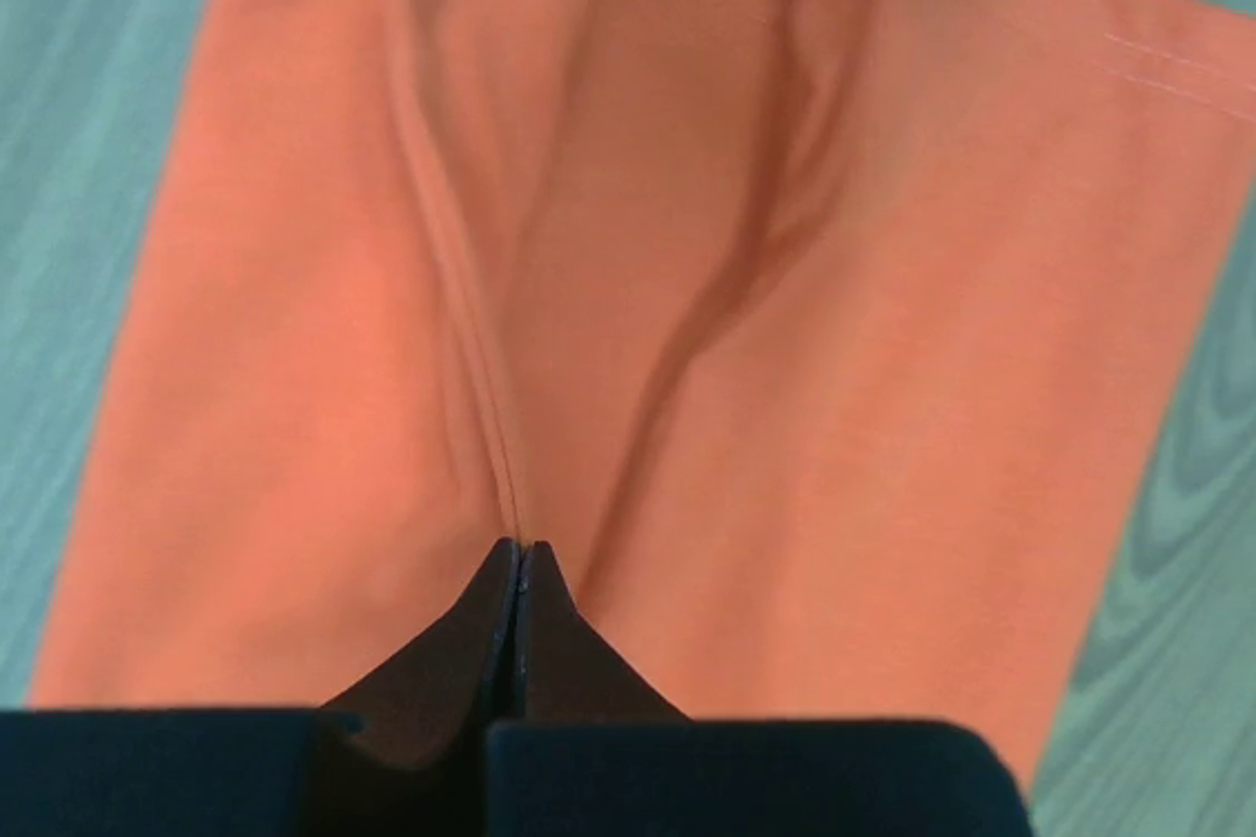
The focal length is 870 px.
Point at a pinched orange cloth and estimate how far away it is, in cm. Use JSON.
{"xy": [758, 257], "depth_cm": 18.3}
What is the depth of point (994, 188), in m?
0.187
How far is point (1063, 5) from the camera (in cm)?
18.5
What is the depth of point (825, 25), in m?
0.178
